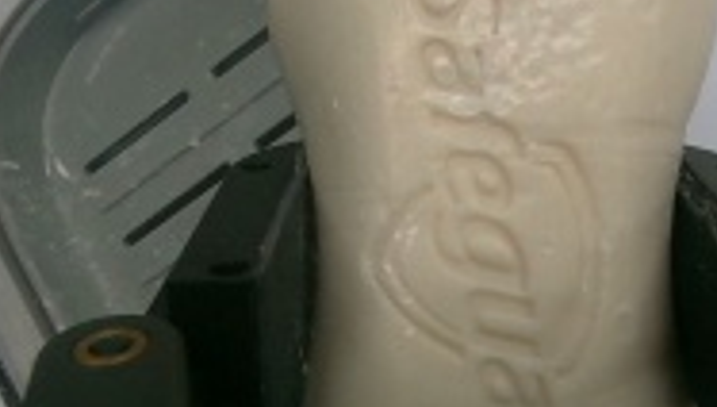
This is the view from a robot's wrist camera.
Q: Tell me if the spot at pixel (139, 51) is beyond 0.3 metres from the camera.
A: no
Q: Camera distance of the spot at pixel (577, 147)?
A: 0.074 metres
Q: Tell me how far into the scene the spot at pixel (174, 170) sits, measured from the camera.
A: 0.166 metres
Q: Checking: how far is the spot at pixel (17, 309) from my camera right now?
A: 0.160 metres
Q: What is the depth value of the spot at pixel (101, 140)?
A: 0.171 metres
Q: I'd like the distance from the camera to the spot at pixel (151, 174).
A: 0.167 metres
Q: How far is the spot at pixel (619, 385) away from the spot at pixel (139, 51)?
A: 0.124 metres
